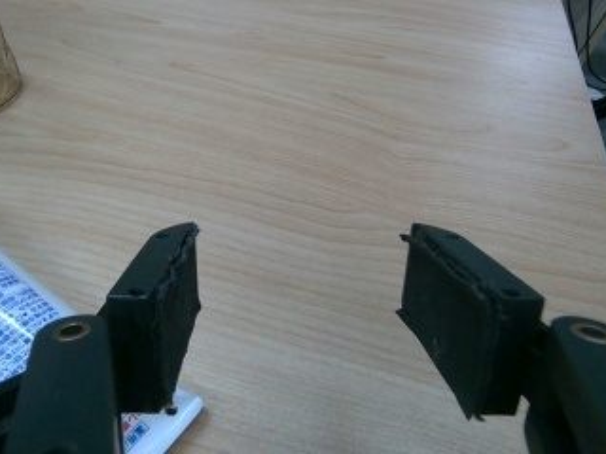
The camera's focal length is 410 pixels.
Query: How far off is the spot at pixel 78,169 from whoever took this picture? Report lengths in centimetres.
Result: 20.8 centimetres.
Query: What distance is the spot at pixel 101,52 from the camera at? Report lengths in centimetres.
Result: 28.1 centimetres.
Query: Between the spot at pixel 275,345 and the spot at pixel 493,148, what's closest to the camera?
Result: The spot at pixel 275,345.
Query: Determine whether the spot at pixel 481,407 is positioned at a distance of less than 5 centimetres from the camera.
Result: No.
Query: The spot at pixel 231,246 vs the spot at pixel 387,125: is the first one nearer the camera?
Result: Yes.
